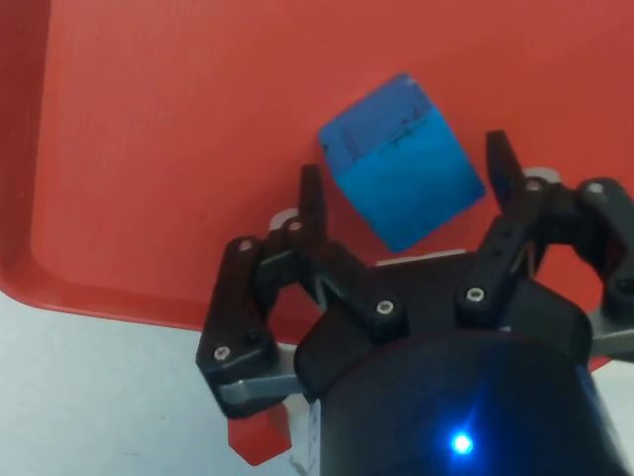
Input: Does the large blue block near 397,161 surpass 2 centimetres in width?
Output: Yes.
